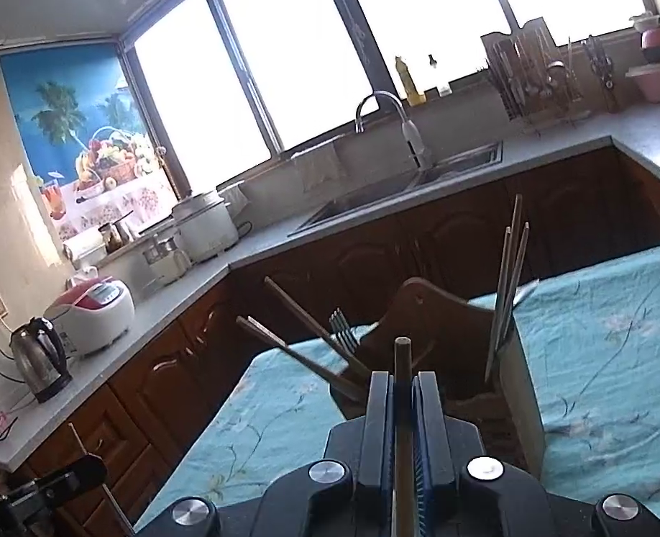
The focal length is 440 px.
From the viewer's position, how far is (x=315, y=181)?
203.8 centimetres

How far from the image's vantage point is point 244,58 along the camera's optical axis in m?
2.141

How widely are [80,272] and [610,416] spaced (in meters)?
1.919

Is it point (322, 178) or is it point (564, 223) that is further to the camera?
point (322, 178)

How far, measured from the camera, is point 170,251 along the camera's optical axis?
6.391ft

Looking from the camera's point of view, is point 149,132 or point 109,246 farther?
point 149,132

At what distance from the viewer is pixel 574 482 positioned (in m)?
0.291

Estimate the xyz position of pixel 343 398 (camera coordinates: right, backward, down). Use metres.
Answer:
(0.009, -0.362, 0.109)

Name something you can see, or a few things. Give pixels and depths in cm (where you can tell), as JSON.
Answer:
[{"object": "fork", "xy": [341, 327]}, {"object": "wooden utensil holder", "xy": [445, 352], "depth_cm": 34.6}, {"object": "ridged brown wooden chopstick", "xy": [404, 496]}]

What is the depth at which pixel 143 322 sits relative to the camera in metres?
1.468

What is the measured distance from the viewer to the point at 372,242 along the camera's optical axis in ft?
4.802

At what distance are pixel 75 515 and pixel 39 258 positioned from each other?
106.3cm

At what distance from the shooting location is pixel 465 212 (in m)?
1.306

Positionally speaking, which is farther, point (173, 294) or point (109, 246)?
point (109, 246)

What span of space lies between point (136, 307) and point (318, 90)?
4.325ft

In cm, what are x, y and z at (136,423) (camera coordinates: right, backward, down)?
(-59.3, -118.6, 45.4)

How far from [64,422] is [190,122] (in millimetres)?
1887

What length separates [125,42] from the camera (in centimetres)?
229.9
